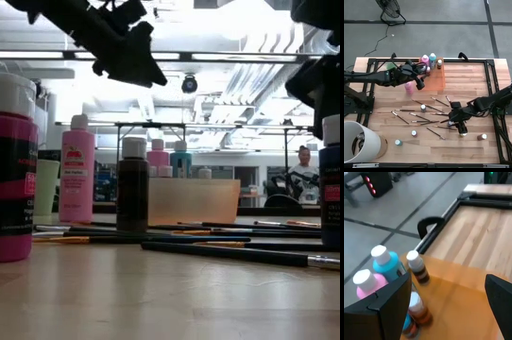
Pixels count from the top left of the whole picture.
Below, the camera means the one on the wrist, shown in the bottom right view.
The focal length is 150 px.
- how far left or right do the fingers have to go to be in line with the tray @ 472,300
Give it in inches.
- 2.8 in right
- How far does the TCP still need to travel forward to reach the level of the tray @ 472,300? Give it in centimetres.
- about 18.4 cm
